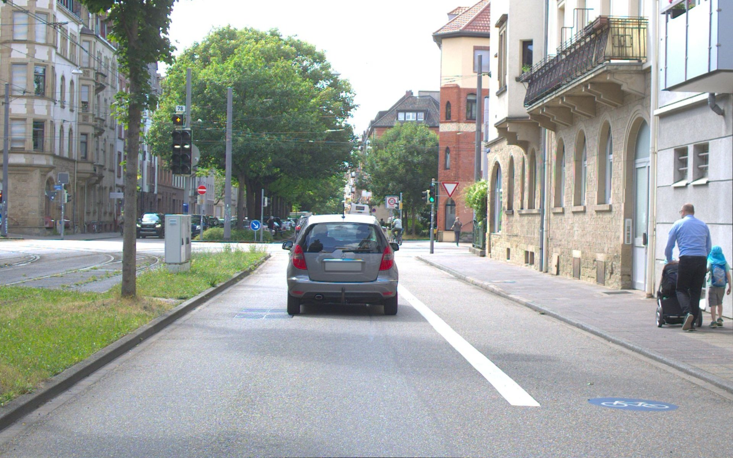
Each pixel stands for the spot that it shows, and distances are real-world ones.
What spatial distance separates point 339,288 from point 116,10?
5.25 metres

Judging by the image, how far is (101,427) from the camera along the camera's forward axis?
921 centimetres

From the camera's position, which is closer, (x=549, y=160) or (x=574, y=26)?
(x=574, y=26)

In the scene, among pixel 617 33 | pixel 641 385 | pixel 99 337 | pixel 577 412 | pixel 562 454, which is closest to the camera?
pixel 562 454

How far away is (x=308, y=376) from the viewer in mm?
12217

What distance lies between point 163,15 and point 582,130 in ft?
53.7

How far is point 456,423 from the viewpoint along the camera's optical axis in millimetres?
9517

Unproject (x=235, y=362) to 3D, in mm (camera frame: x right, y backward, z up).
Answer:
(-1306, -13315, -1401)

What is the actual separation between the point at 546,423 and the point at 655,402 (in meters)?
1.96

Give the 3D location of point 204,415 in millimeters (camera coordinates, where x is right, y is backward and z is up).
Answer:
(-1189, -9735, -1411)

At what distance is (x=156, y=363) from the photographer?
13361mm

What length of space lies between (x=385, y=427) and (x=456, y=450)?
0.99 m

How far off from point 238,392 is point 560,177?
27333 mm

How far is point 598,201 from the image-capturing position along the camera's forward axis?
1250 inches

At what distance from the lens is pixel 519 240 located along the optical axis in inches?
1816

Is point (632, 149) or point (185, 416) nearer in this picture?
point (185, 416)

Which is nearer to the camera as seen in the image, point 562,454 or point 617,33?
point 562,454

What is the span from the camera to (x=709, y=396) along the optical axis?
11.7m

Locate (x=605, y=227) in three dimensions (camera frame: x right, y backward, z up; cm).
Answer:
(572, -3099, -6)

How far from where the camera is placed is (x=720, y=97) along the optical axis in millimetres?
21215

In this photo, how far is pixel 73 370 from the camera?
1193cm

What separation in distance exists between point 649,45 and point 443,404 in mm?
16938

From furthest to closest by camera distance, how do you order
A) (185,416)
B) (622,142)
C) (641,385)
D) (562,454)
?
1. (622,142)
2. (641,385)
3. (185,416)
4. (562,454)
